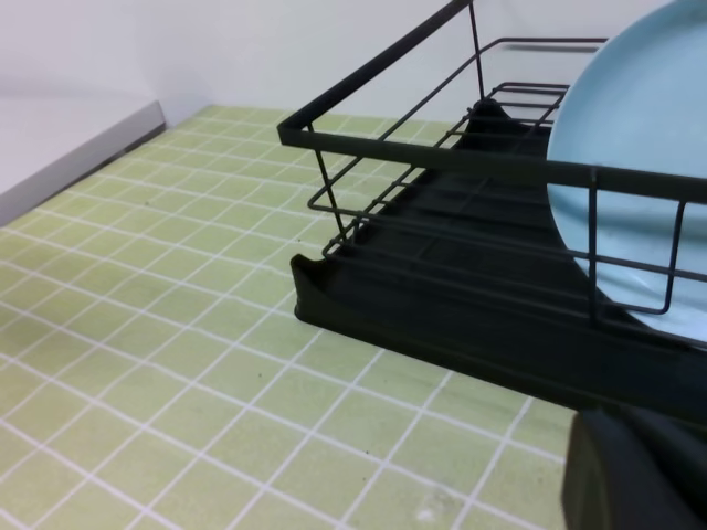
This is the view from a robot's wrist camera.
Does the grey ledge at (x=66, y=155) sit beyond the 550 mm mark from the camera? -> yes
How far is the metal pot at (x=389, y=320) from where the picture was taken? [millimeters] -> not in this picture
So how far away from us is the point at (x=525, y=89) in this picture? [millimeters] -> 709 mm
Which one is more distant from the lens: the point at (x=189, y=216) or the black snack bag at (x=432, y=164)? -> not found
